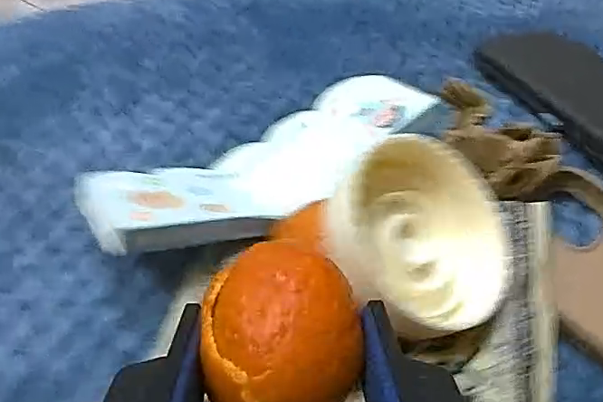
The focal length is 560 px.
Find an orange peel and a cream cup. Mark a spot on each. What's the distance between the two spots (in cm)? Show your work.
Orange peel: at (280, 342), depth ≈ 9.6 cm
Cream cup: at (423, 236), depth ≈ 16.0 cm
Difference across the image ≈ 4.3 cm
Depth difference = 16.0 - 9.6 = 6.4 cm
Distance = sqrt(difference across the image^2 + depth difference^2) = sqrt(4.3^2 + 6.4^2) = 7.7 cm
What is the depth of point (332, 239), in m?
0.148
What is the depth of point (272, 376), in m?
0.094
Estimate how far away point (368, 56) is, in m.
0.301
